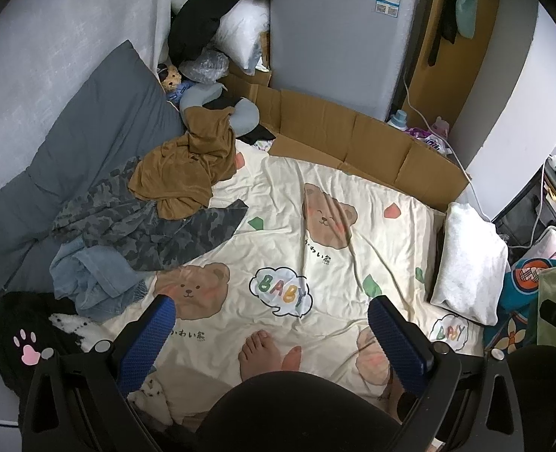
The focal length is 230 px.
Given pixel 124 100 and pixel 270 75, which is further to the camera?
pixel 270 75

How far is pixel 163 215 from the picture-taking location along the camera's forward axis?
560mm

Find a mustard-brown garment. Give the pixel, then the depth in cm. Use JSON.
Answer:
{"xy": [185, 171], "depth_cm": 64.6}

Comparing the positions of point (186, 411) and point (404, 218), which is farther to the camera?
point (404, 218)

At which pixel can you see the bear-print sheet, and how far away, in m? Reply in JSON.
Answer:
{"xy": [309, 242], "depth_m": 0.633}

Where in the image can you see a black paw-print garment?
(26, 340)

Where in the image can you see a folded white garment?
(471, 265)

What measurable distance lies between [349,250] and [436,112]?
723mm

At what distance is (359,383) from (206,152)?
80.6cm

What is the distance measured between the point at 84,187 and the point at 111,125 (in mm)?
198

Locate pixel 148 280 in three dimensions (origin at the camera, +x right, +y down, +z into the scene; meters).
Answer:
(-0.364, 0.153, 0.570)

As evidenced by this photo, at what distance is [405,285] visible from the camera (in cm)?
57.3

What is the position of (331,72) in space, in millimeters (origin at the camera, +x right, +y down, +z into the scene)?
(178, -506, 629)

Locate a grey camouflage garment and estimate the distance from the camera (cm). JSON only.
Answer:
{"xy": [139, 227], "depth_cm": 54.4}

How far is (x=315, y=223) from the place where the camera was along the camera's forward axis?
0.675m

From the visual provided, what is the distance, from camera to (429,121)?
76.6 centimetres

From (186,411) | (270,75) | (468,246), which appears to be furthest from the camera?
(270,75)

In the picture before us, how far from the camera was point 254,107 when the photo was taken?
79.7cm

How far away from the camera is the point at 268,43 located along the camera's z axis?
2.115 feet

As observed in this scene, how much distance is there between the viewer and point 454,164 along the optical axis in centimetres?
55.7

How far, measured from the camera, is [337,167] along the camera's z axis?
2.708 feet

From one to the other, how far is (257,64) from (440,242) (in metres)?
0.873
